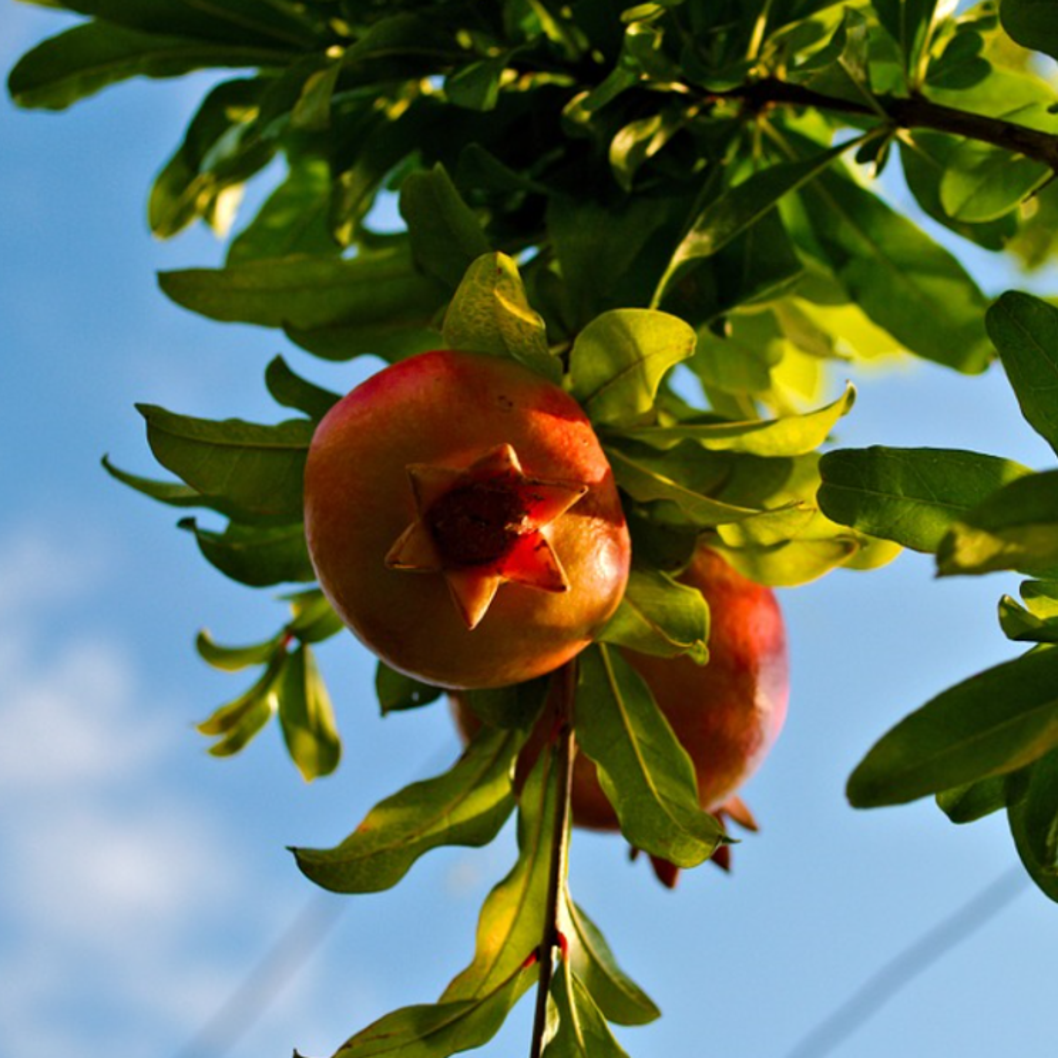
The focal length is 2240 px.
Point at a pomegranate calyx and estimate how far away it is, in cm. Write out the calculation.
Location: (484, 529)
Endpoints: (389, 550), (587, 490)
Span in the image = sqrt((587 - 389)^2 + (550 - 490)^2) = 207 px
Physical span ≈ 4.3 cm
Distance from the camera = focal length * physical span / span in the image = 2240 * 4.3 / 207 = 46.5 cm
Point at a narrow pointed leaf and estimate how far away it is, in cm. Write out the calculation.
Location: (516, 892)
Endpoints: (482, 994), (553, 755)
Span in the image = sqrt((553 - 482)^2 + (994 - 755)^2) = 249 px
Physical span ≈ 6.2 cm
Distance from the camera = focal length * physical span / span in the image = 2240 * 6.2 / 249 = 55.8 cm
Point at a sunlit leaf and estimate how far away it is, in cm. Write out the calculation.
Location: (425, 820)
Endpoints: (316, 883), (524, 738)
Span in the image = sqrt((524 - 316)^2 + (883 - 738)^2) = 254 px
Physical span ≈ 6.2 cm
Distance from the camera = focal length * physical span / span in the image = 2240 * 6.2 / 254 = 54.7 cm
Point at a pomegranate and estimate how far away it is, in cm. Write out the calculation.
Location: (701, 702)
Endpoints: (601, 828), (778, 605)
Span in the image = sqrt((778 - 601)^2 + (828 - 605)^2) = 285 px
Physical span ≈ 7.0 cm
Distance from the camera = focal length * physical span / span in the image = 2240 * 7.0 / 285 = 55.0 cm
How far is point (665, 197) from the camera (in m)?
0.58
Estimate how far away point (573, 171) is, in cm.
58.8
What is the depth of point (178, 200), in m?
0.68
